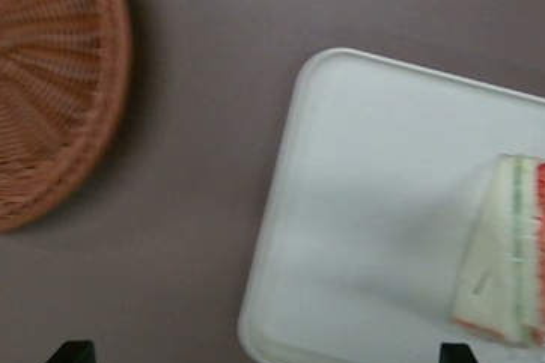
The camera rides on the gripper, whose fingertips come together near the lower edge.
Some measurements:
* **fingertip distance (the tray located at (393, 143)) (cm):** 30.6
